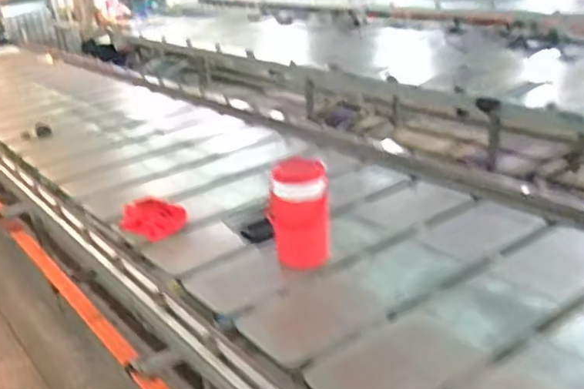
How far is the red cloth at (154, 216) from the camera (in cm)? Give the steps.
Endpoints: (120, 220), (187, 220)
Physical span ≈ 19.9 cm
Span in pixels = 187 − 120 = 67 px
Focal length ≈ 610 px
Depth = focal length × physical span / span in pixels = 610 × 19.9 / 67 = 181.2 cm
